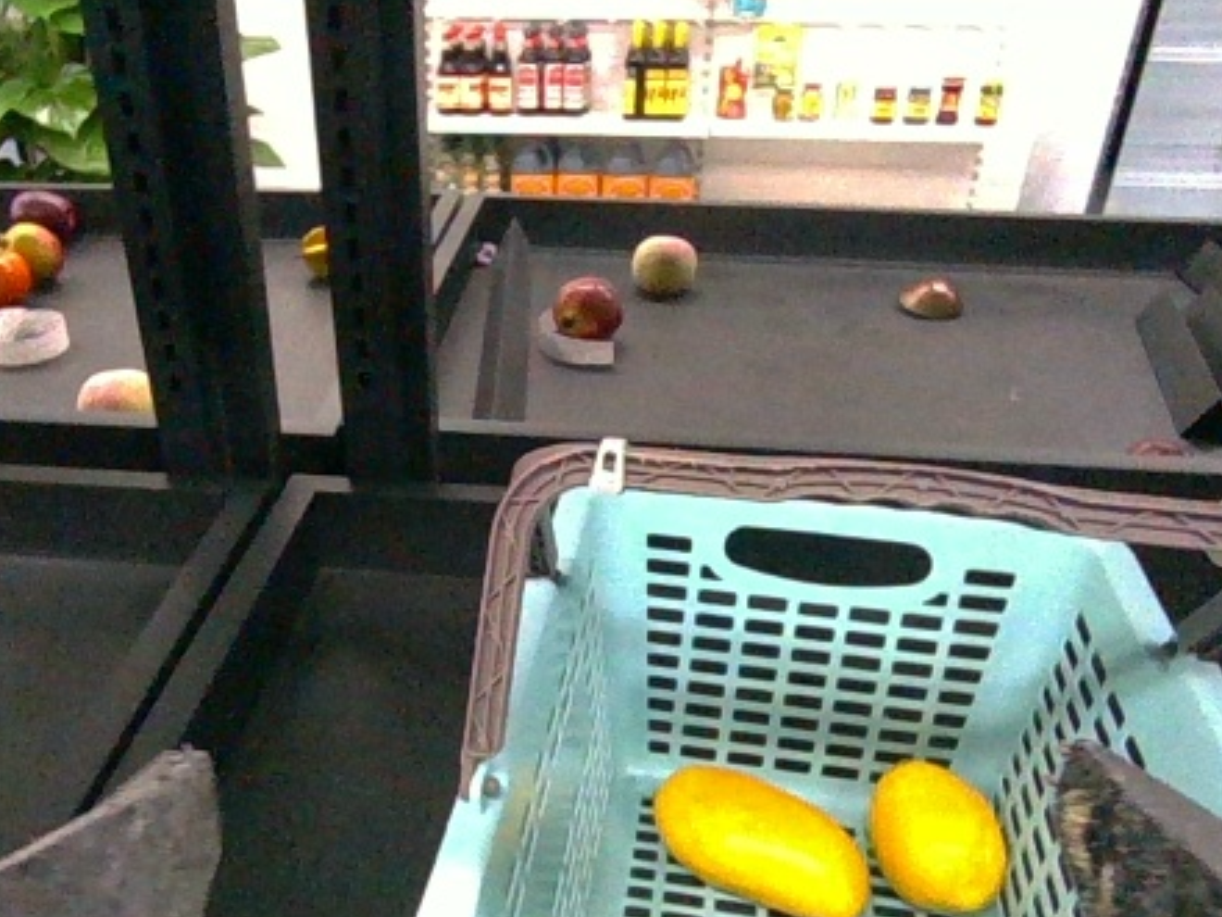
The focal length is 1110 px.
Query: Before I pick it up, is the lemon near column 937, row 835 wider than 100 millimeters? Format: JSON
Result: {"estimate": false}
Query: How far off is the lemon near column 937, row 835 from whoever took this picture? Use millimetres. Format: JSON
Result: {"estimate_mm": 573}
